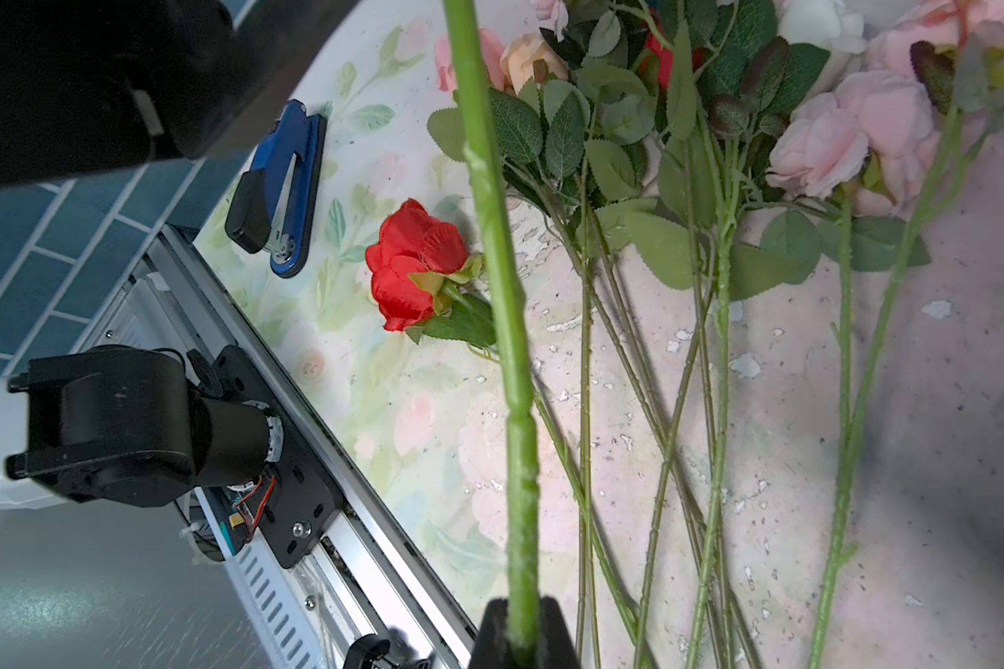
Prompt: How wide is the pink bloom at pixel [820, 151], so I know how far to open the claw?
Response: About 1.6 inches across.

Prompt: From where this photo was taken, how far away is the green stem at pixel [522, 621]?
Response: Somewhere near 3.1 inches.

Prompt: depth from camera for the pink bloom at pixel [820, 151]
Response: The pink bloom at pixel [820, 151] sits about 8.9 inches away.

